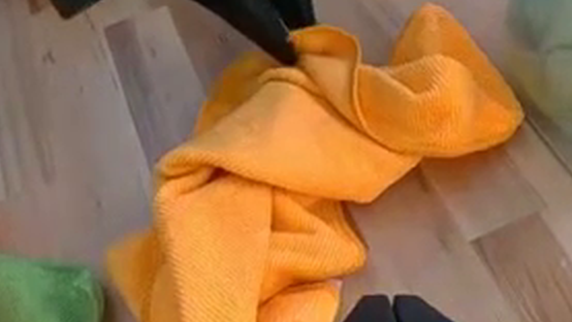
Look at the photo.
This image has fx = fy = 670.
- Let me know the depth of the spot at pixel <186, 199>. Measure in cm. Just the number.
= 29.9
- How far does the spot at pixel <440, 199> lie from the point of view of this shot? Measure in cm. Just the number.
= 33.3
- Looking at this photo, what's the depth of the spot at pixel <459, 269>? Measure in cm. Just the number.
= 30.8
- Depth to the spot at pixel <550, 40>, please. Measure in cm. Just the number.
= 31.2
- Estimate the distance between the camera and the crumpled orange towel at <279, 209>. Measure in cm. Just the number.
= 30.5
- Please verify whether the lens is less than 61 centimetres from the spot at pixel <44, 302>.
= yes
